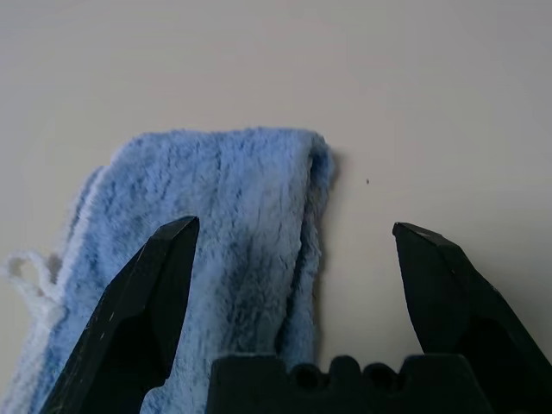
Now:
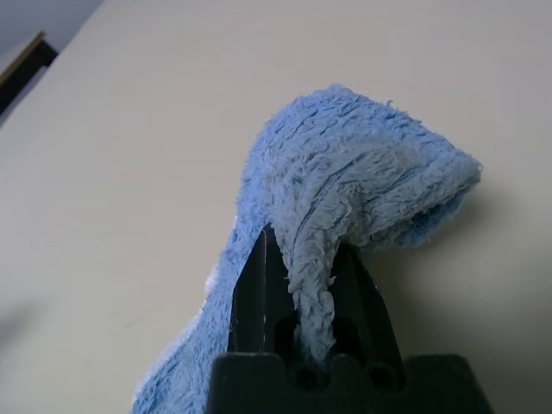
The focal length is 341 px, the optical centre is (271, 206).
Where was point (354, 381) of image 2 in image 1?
on the gripper
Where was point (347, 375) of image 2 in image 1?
on the gripper
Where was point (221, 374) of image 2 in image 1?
on the gripper
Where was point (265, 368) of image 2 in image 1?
on the gripper
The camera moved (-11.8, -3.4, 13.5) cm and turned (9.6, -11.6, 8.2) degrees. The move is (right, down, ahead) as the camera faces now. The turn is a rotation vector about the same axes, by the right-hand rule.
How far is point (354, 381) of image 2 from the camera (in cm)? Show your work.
Same point in image 1: it moves with the camera, so can't triangulate
Depth ~ 6.0 cm
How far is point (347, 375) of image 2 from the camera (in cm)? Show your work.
Same point in image 1: it moves with the camera, so can't triangulate
Depth ~ 6.1 cm
